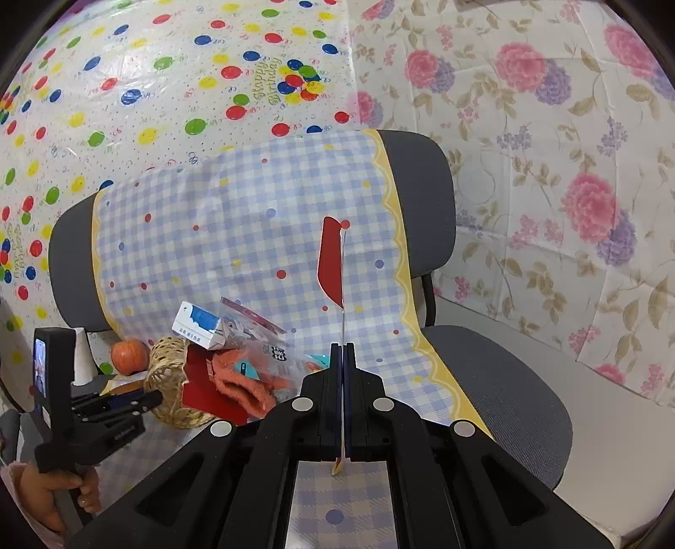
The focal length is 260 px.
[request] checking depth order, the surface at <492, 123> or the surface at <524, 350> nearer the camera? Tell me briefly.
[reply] The surface at <492, 123>, it seems.
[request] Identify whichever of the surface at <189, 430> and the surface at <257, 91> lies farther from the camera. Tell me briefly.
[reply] I'd go with the surface at <257, 91>.
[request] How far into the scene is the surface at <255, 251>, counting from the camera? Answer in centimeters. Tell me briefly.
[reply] The camera is 39.7 cm from the surface at <255, 251>.
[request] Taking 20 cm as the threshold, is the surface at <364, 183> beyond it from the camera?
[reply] yep
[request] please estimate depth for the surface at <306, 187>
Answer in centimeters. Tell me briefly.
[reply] Close to 39.7 cm.
